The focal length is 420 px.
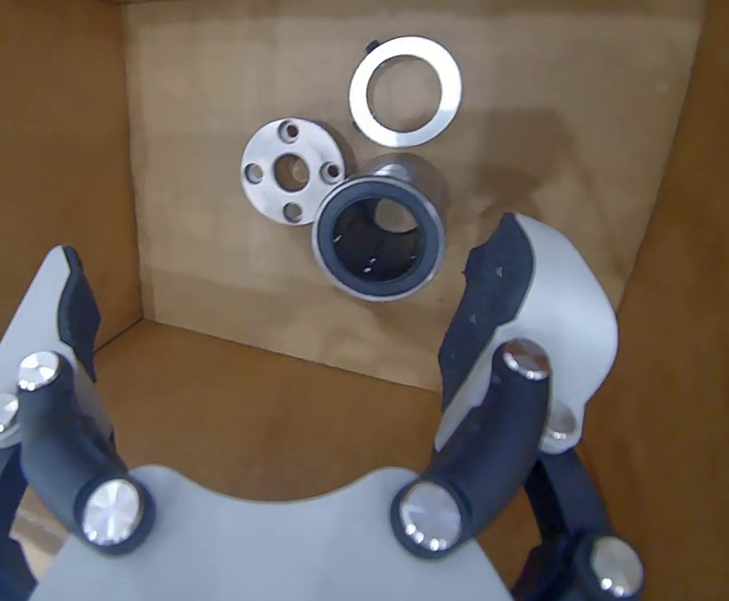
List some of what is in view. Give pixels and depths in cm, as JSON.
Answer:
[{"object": "upright sleeve", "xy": [378, 245], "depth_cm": 18.8}]

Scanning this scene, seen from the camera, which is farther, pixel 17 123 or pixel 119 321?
pixel 119 321

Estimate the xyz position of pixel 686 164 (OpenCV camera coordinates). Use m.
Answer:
(0.125, -0.052, 0.170)

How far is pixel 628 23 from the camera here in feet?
0.55

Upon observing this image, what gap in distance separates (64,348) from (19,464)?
0.071 ft

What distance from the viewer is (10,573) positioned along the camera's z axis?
60 mm

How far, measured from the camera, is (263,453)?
21.5 cm

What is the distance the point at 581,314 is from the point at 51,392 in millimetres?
97

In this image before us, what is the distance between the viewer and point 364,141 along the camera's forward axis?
8.25 inches

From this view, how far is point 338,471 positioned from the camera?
0.697 feet

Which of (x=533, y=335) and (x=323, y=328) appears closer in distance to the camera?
(x=533, y=335)

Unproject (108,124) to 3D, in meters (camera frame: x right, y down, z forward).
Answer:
(-0.160, -0.108, 0.222)

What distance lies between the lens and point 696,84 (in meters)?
0.16

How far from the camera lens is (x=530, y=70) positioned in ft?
0.60

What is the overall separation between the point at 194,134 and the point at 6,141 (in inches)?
3.94

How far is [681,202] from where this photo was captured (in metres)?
0.17

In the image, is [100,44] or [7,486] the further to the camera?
[100,44]

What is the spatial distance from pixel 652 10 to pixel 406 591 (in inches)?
8.62
